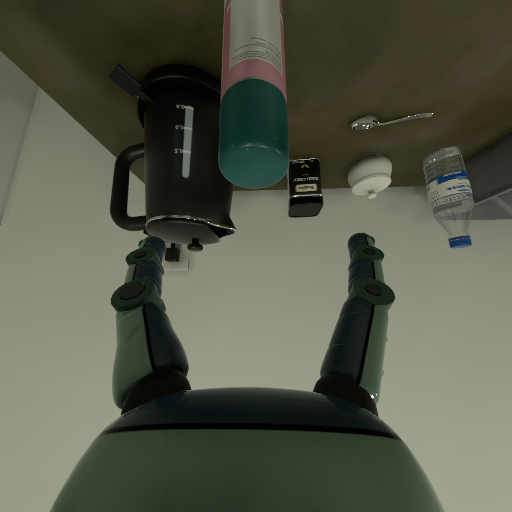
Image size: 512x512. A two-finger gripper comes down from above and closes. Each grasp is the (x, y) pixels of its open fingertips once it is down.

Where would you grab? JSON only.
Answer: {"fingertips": [[369, 132], [387, 105]]}

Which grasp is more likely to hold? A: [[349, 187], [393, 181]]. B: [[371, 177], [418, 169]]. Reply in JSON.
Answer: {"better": "A", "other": "finger_hits_object"}

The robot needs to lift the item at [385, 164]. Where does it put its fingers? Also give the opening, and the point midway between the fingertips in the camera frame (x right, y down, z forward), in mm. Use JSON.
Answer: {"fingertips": [[348, 189], [394, 176]], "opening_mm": 90, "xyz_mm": [260, -166, 426]}

